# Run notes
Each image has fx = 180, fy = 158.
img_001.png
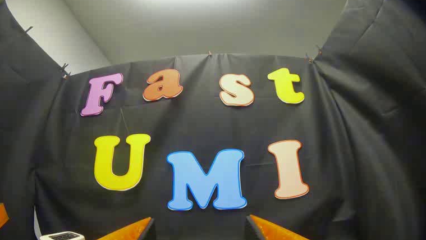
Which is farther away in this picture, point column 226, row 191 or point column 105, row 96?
Point column 105, row 96.
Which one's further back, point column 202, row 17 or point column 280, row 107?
Point column 202, row 17.
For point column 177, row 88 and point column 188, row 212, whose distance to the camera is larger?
Point column 177, row 88.
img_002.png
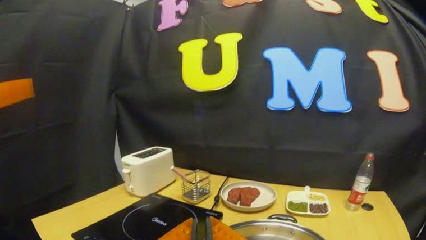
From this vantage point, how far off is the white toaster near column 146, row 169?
About 586mm.
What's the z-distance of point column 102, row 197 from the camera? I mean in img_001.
About 693mm.
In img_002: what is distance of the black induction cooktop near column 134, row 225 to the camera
About 341mm.
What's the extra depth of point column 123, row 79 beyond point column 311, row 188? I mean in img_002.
About 323mm.
